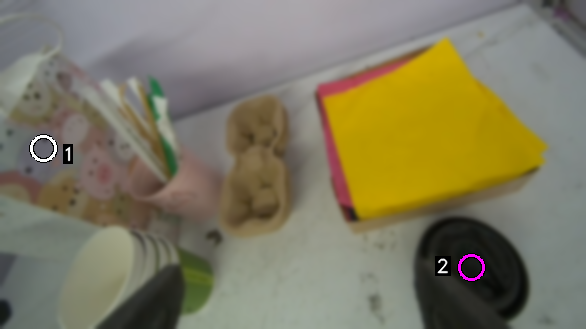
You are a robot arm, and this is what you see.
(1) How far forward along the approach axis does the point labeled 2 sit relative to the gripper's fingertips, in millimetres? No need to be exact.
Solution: 93 mm
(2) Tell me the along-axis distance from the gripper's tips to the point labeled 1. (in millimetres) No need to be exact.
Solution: 175 mm
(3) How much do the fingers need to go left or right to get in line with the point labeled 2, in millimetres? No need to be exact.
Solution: right by 168 mm
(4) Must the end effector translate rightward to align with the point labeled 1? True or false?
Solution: false
